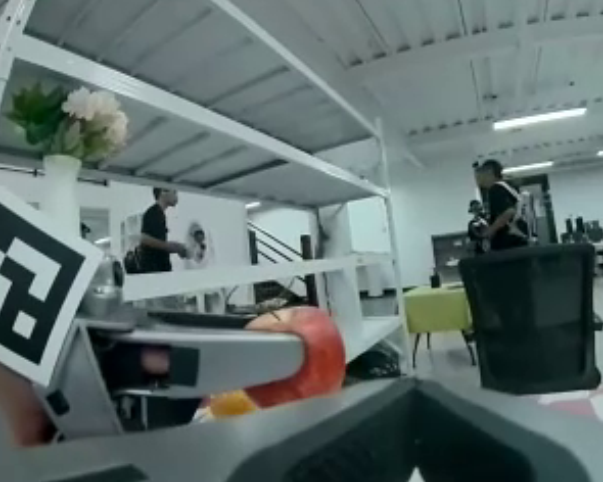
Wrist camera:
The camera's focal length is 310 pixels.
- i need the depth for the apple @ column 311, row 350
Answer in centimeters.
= 18.6
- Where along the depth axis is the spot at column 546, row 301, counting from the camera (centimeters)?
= 82.1
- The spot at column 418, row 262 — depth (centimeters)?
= 458.8
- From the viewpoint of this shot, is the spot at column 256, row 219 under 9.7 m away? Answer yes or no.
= Yes
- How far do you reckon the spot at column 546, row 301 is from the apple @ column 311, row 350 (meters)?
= 1.043
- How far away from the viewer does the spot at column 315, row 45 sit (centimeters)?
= 237.9
